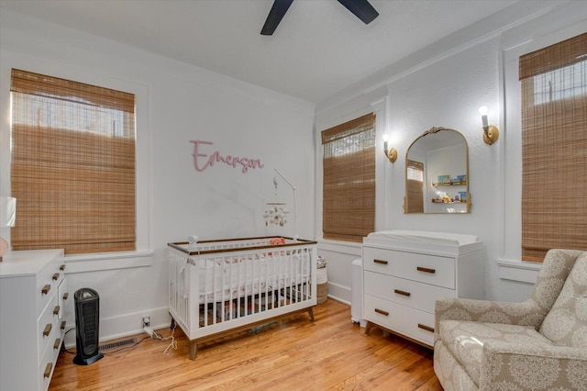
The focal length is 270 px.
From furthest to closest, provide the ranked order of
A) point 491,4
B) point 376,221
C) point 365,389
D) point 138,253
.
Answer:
point 376,221, point 138,253, point 491,4, point 365,389

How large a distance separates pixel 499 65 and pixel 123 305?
3629mm

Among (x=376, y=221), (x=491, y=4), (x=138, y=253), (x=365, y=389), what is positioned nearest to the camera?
(x=365, y=389)

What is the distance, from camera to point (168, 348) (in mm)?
2172

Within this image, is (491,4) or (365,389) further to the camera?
(491,4)

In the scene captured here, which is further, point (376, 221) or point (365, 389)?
point (376, 221)

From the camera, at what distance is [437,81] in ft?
8.04

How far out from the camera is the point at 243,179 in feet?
10.2

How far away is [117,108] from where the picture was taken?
241 centimetres

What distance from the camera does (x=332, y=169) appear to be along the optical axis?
353 centimetres

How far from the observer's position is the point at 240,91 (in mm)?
3113

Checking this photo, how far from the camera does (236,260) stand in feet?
7.77

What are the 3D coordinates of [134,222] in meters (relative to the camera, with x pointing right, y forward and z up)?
(-1.43, 2.45, -0.24)

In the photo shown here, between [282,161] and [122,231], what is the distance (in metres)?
1.91

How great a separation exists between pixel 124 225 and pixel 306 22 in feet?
7.50

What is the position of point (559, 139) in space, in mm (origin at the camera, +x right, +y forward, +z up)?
(1732, 1777, 368)

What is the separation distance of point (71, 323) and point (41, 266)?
97cm

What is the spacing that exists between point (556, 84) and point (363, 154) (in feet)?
5.34

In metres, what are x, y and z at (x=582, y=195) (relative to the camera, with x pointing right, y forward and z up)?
(1.78, 1.68, 0.00)

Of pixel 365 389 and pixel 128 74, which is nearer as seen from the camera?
pixel 365 389

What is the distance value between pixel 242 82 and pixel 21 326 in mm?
2725

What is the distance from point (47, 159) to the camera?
6.96ft

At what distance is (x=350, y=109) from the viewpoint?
130 inches
